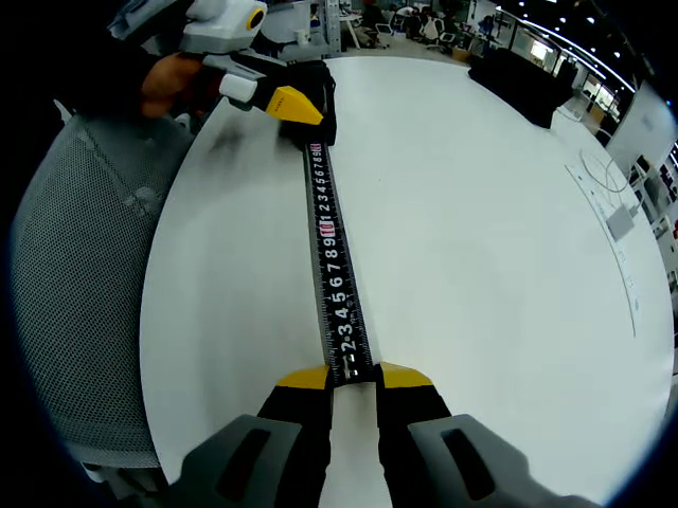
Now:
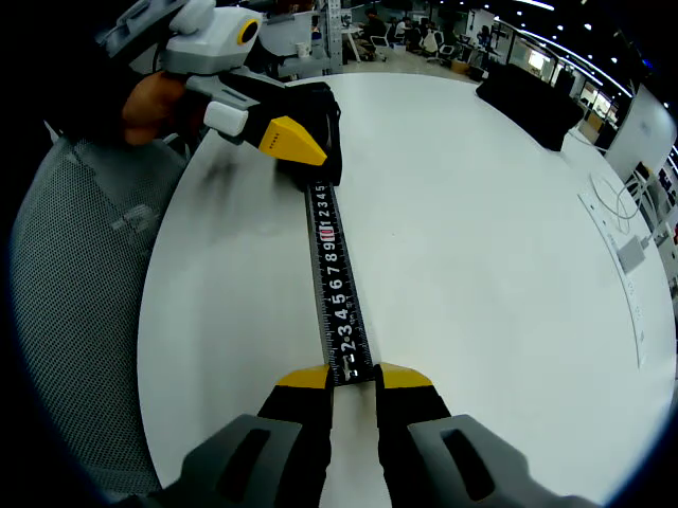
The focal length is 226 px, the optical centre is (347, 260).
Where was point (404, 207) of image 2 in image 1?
[393, 164]
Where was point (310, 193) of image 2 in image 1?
[308, 153]
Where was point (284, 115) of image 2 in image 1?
[287, 85]
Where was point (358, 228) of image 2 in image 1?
[351, 179]
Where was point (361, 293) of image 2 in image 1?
[353, 230]
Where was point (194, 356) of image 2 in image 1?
[197, 295]
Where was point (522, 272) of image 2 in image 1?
[506, 223]
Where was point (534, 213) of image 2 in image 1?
[519, 177]
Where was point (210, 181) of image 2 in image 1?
[218, 149]
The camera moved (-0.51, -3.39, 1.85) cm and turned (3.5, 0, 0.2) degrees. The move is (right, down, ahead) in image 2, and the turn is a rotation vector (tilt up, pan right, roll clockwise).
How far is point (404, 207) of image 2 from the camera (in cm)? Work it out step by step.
Match in image 1: (393, 164)
Lens distortion: too large to triangulate
Depth by eye ≈ 18.1 cm
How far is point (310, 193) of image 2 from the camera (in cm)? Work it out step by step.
Match in image 1: (308, 153)
Lens distortion: too large to triangulate
Depth by eye ≈ 17.9 cm
